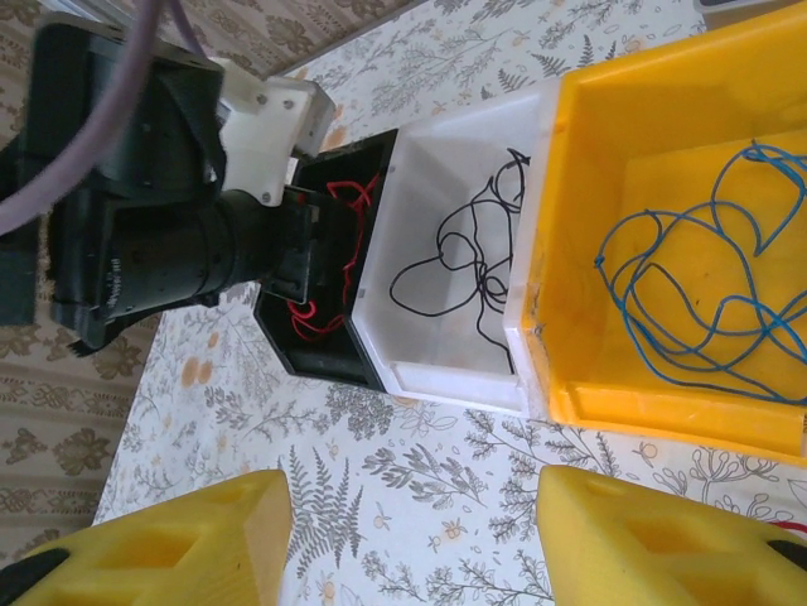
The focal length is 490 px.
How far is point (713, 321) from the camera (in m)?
0.247
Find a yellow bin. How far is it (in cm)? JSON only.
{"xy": [651, 123], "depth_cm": 26.9}
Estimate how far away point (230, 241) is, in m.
0.268
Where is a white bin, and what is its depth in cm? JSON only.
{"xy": [458, 169], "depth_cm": 36.4}
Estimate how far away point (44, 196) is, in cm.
16.0
